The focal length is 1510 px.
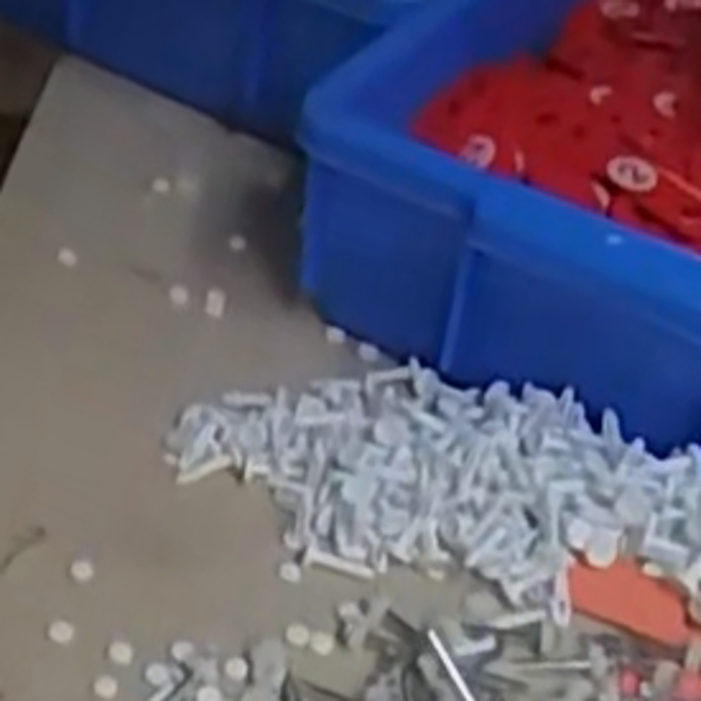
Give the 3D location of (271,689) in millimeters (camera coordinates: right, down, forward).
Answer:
(-24, 101, 444)

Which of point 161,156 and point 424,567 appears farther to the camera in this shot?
point 161,156

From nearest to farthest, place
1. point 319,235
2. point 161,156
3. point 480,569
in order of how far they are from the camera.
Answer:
1. point 480,569
2. point 319,235
3. point 161,156

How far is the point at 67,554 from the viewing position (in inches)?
18.58

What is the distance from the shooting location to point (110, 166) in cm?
62.3

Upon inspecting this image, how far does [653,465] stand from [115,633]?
0.598ft

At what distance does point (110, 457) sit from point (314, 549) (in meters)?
0.08

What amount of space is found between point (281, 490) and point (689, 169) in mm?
201

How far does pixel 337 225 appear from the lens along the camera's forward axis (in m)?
0.53

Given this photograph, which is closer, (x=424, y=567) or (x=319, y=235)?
(x=424, y=567)

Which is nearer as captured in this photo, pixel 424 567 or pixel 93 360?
pixel 424 567

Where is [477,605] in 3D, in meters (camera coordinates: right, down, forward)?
(0.040, 0.081, 0.479)

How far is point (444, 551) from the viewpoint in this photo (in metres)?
0.49

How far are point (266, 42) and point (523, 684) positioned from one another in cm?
28.4

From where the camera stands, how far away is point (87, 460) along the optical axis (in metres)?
0.51

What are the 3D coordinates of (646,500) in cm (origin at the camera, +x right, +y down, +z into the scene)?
(9.5, 4.9, 48.9)

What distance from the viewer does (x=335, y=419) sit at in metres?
0.51

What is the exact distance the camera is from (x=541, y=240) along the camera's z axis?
18.53 inches

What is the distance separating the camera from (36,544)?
47.4 cm

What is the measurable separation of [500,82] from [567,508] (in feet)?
0.57

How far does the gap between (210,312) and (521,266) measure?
141 mm

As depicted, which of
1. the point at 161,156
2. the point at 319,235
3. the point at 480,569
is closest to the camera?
the point at 480,569

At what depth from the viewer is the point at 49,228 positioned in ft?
1.92
